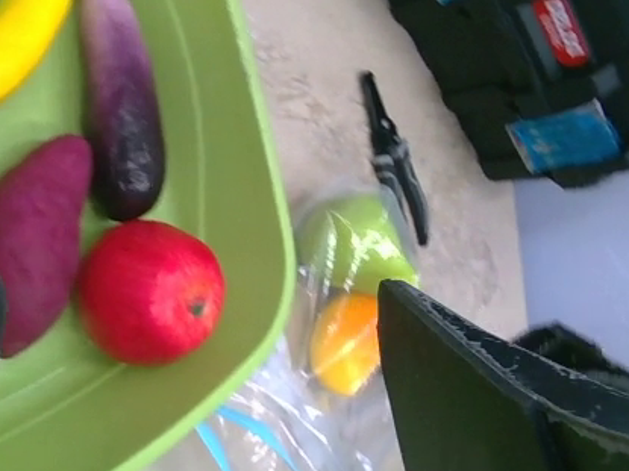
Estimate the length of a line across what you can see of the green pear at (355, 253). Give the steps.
Real span ≈ 7.5 cm
Edge pixels: (341, 196), (365, 292)
Span in pixels = √((365 − 341)² + (292 − 196)²) = 99 px
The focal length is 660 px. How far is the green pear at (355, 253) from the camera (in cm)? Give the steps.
Depth = focal length × real span ÷ span in pixels = 660 × 7.5 ÷ 99 = 50.0 cm
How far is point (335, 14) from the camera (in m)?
0.575
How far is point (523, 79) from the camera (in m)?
0.610
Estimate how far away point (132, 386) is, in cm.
33.7
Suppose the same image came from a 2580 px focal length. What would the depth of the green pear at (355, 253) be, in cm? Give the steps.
Depth = focal length × real span ÷ span in pixels = 2580 × 7.5 ÷ 99 = 195.5 cm
